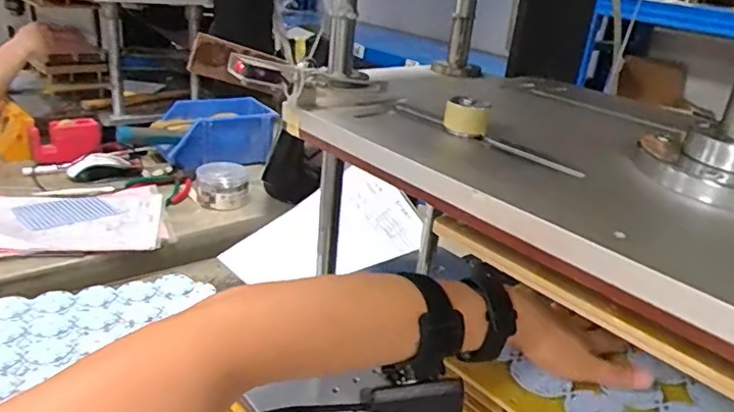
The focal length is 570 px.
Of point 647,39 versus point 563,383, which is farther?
point 647,39

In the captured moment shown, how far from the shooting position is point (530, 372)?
0.46m

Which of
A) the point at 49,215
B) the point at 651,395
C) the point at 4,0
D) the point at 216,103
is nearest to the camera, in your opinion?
the point at 651,395

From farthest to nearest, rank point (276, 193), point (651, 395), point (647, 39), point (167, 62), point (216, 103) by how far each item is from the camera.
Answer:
point (647, 39) > point (167, 62) > point (216, 103) > point (276, 193) > point (651, 395)

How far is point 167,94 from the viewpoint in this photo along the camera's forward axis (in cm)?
141.9

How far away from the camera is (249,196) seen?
112.5 centimetres

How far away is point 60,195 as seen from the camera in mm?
1029

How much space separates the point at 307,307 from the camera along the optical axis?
352 millimetres

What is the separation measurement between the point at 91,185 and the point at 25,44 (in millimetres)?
427

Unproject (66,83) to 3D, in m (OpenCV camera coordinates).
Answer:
(-0.742, -0.304, 1.408)

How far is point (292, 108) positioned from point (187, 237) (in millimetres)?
576

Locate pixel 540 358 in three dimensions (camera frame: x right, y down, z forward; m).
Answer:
(0.132, 0.116, 0.432)

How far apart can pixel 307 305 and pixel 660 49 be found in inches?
82.20

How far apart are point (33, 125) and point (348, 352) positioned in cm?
108.9

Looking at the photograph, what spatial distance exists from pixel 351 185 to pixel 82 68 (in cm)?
92.4

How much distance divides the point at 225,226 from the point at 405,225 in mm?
329

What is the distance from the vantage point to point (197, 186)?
110.2 centimetres

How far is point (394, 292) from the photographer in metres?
0.38

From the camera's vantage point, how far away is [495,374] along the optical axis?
1.496ft

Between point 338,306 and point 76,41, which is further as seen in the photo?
point 76,41

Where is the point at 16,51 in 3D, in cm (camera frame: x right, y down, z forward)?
(-76.9, -33.9, 125.2)

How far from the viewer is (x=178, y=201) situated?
1084 millimetres
